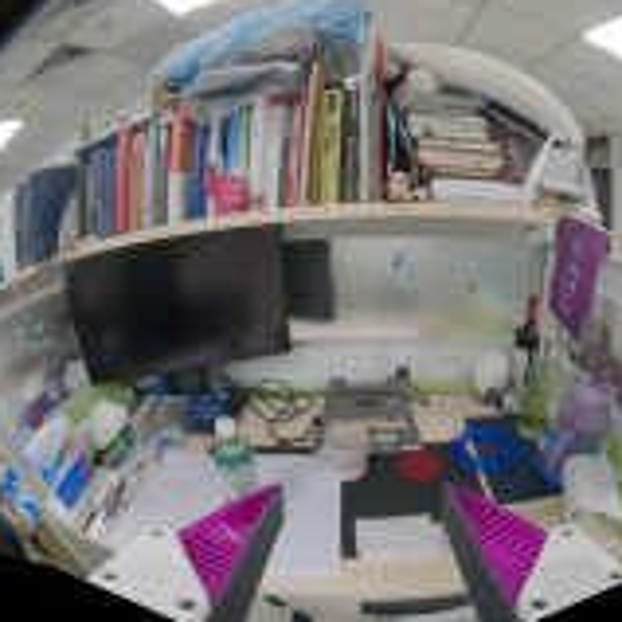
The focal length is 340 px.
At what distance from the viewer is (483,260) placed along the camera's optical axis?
771mm

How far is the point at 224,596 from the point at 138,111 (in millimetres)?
1086

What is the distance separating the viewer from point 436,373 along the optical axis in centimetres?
84.4

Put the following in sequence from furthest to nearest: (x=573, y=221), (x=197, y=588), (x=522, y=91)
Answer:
1. (x=573, y=221)
2. (x=522, y=91)
3. (x=197, y=588)

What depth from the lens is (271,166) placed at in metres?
0.60

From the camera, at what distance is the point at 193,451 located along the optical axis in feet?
2.37

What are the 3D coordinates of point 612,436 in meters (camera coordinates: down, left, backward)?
(0.204, -0.525, -0.392)

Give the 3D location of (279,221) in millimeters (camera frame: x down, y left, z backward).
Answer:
(-158, 57, -584)

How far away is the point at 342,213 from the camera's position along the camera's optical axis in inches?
21.65

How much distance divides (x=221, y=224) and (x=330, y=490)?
0.53m

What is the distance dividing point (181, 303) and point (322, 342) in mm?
376

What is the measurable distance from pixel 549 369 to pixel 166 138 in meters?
0.97

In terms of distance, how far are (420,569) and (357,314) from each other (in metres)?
0.62

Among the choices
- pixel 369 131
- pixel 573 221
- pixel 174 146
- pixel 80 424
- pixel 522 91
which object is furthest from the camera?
pixel 80 424

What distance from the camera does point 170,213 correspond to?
65.5 cm

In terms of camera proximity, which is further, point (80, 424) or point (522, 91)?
point (80, 424)

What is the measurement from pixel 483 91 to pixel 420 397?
736mm

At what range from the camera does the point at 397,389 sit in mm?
792

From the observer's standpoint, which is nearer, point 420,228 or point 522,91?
point 522,91

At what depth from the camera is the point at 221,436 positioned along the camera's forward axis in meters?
0.45

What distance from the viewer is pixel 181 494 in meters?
0.58

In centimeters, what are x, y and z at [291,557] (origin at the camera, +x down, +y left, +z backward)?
(37.9, 4.4, -43.3)

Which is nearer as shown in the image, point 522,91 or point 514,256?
point 522,91
